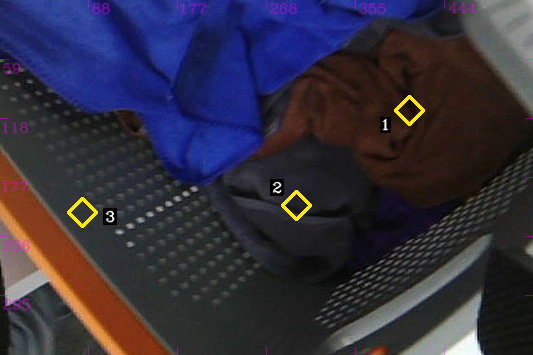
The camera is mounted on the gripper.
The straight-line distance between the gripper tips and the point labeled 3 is 28.3 cm.
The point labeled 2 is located 28.7 cm from the end effector's fingertips.
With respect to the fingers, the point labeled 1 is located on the right.
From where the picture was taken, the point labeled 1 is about 37.6 cm away.
